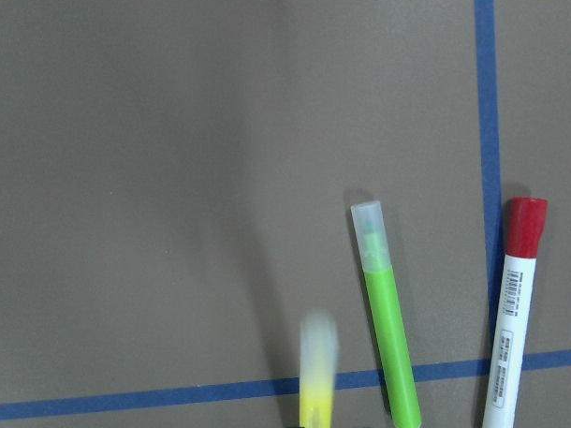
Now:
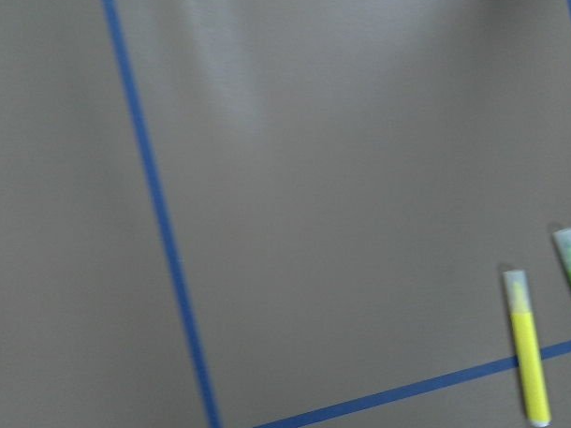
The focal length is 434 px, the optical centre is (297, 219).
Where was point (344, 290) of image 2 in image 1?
[88, 248]
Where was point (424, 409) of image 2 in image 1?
[200, 423]
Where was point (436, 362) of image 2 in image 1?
[222, 364]
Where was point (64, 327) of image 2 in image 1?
out of view
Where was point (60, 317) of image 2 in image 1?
out of view
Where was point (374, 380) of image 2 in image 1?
[129, 377]
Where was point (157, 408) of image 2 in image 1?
out of view
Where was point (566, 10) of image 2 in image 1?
out of view
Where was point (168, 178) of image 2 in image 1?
out of view
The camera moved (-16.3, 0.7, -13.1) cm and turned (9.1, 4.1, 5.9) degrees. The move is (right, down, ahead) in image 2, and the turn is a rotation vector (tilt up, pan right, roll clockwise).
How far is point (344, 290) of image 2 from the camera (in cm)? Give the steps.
Match in image 1: (88, 248)
Lens distortion: small
Without the rotation = (88, 248) rotated by (-9.1, -4.1, -5.9) degrees = (50, 346)
Shift in x = 50 − 344 = -294 px
Pixels from centre = 50 − 297 = -247 px
Depth = (focal length × move right − pixels from centre × move ahead) / shift = (434 × (-16.3) − (-247) × (-13.1)) / (-294) = (-7074.2 − 3235.7) / (-294) = -10309.9 / (-294) = 35.1 cm
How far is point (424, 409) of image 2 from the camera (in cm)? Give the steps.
Match in image 1: (200, 423)
Lens distortion: small
Without the rotation = (200, 423) rotated by (-9.1, -4.1, -5.9) degrees = (184, 532)
Shift in x = 184 − 424 = -240 px
Pixels from centre = 184 − 297 = -113 px
Depth = (focal length × move right − pixels from centre × move ahead) / shift = (434 × (-16.3) − (-113) × (-13.1)) / (-240) = (-7074.2 − 1480.3) / (-240) = -8554.5 / (-240) = 35.6 cm
